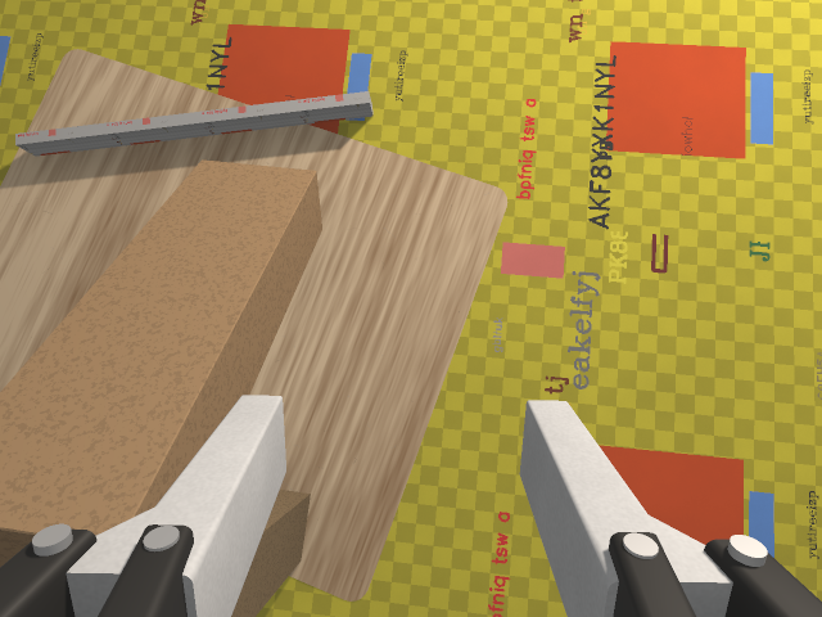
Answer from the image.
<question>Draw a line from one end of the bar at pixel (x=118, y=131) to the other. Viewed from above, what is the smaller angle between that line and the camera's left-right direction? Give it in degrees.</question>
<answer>5</answer>
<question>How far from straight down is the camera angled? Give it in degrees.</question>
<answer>9</answer>
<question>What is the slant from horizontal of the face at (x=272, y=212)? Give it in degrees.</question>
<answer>38</answer>
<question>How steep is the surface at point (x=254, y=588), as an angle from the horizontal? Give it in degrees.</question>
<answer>90</answer>
